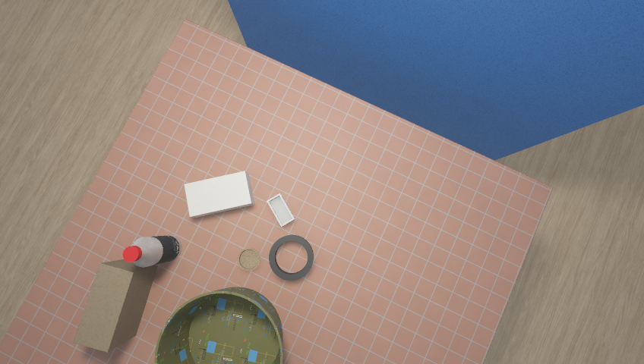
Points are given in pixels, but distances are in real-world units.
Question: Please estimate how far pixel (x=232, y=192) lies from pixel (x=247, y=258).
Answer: 16.0 centimetres

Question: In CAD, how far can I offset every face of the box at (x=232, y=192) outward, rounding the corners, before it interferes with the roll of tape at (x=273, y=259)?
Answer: 10.3 centimetres

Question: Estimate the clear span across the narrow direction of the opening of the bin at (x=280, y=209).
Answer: 2.9 centimetres

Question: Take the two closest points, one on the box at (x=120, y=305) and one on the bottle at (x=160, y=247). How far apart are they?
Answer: 1.8 centimetres

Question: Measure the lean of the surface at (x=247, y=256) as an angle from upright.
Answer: 90°

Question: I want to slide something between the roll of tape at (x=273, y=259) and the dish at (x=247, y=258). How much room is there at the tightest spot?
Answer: 2.2 centimetres

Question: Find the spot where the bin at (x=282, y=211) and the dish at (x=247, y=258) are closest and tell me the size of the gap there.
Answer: 8.0 centimetres

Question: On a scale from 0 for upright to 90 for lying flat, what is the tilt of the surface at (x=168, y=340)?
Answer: 6°

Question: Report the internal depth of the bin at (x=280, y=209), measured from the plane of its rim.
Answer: 1.3 centimetres

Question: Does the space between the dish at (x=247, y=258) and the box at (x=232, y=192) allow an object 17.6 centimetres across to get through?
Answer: no

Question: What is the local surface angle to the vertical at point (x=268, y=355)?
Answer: 90°

